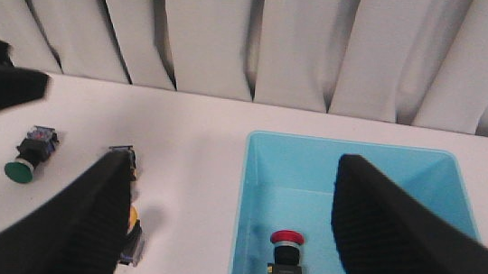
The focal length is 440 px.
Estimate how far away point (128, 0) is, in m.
0.582
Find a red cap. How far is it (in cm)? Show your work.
Location: (285, 234)
Edge pixels: (271, 235), (304, 238)
Size in pixels = √((304 - 271)² + (238 - 235)²) = 33 px
Actual size ≈ 3.6 cm
Distance = focal length · actual size / size in pixels = 440 · 3.6 / 33 = 48.0 cm
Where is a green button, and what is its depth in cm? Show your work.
Location: (17, 171)
Edge pixels: (4, 167), (32, 178)
Size in pixels = √((32 - 4)² + (178 - 167)²) = 30 px
Actual size ≈ 3.8 cm
Distance = focal length · actual size / size in pixels = 440 · 3.8 / 30 = 55.7 cm
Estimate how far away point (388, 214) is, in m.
0.084
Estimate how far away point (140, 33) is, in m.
0.631
